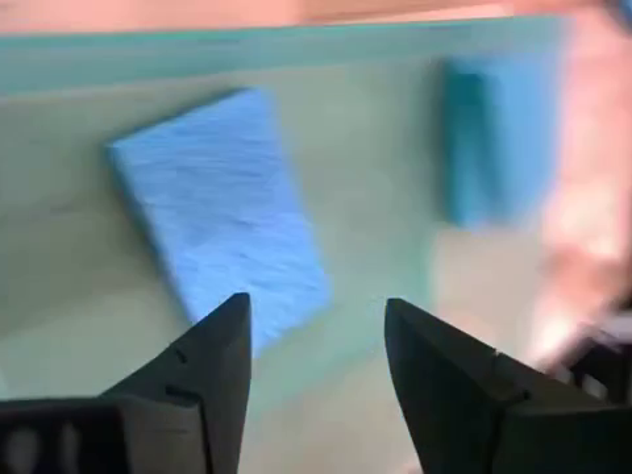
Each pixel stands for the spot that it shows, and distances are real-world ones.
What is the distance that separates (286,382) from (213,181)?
0.121 metres

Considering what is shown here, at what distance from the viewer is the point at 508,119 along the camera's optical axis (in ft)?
0.793

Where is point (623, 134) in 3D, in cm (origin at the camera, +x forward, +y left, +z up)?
(40.2, -27.6, 9.2)

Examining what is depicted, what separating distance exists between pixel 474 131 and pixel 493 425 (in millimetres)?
209

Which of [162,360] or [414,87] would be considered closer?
[162,360]

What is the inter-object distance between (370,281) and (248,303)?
153 mm

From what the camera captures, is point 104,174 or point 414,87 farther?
point 414,87

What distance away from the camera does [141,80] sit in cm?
14.8

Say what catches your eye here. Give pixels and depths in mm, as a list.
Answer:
- light-blue sponge (219, 216): 158 mm

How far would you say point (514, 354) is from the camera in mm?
376

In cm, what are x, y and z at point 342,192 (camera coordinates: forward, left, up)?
(21.6, -1.3, 2.2)

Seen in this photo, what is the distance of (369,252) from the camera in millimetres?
238

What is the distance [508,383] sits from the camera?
65 millimetres

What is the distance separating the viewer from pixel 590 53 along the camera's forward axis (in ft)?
1.092

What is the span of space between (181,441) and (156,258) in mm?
125

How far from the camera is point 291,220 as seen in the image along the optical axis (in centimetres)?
17.9

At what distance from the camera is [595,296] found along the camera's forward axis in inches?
17.92

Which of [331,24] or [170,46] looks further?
[331,24]
